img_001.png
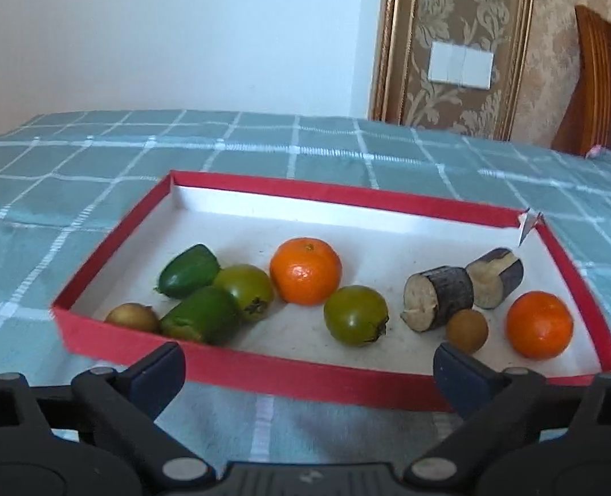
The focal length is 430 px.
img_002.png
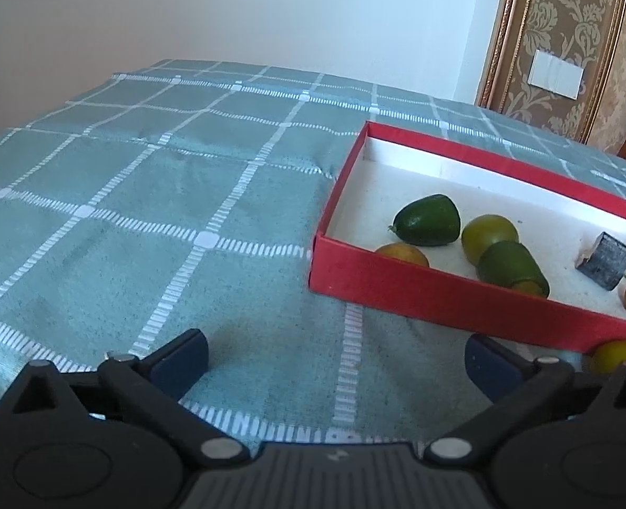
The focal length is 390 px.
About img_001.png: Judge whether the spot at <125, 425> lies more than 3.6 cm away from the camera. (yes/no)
yes
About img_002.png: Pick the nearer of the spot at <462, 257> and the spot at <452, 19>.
the spot at <462, 257>
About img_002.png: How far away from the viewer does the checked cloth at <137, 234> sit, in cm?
21.4 cm
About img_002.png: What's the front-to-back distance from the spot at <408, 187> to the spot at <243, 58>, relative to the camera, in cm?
46.4 cm
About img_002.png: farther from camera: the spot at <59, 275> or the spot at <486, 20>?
the spot at <486, 20>
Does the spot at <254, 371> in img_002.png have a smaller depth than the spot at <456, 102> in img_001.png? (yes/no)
yes
